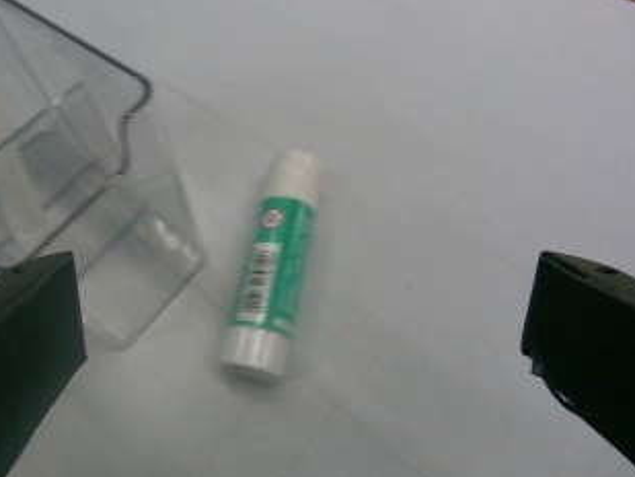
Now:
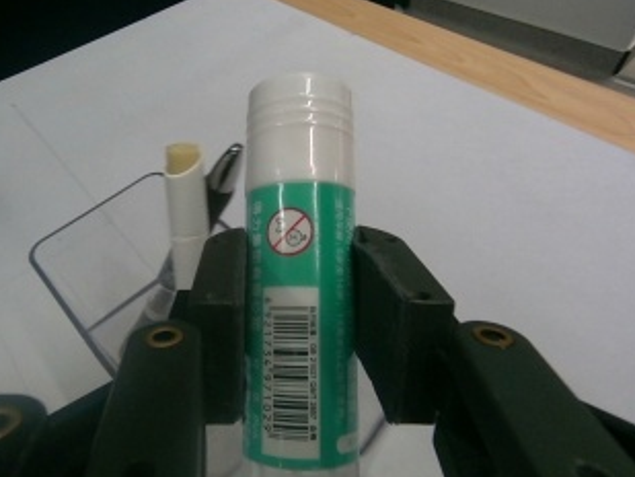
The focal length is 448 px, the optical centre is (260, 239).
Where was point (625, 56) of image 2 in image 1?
out of view
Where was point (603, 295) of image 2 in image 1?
[442, 80]
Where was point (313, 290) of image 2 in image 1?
moved
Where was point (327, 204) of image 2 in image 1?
moved
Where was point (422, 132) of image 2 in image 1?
out of view
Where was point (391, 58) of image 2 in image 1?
out of view
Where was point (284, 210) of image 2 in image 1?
moved
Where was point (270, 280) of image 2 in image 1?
moved
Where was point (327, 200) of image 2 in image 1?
moved
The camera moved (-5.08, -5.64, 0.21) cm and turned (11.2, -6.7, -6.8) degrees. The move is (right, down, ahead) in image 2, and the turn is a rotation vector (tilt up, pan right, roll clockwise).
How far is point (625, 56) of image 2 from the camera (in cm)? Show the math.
Match in image 1: out of view, so can't triangulate
Depth by eye ≈ 138.8 cm
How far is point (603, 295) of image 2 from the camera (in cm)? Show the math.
Match in image 1: (442, 80)
Lens distortion: small
With the camera's turn undone = (442, 80) rotated by (-11.2, 6.7, 6.8) degrees = (509, 193)
Disparity in y = 193 - 295 = -102 px
Pixels from centre = 193 - 239 = -46 px
Depth = (focal length · move down - pixels from centre · move ahead) / disparity = (448 · (-5.64) - (-46) · 0.21) / (-102) = (-2526.72 - (-9.66)) / (-102) = -2517.06 / (-102) = 24.7 cm
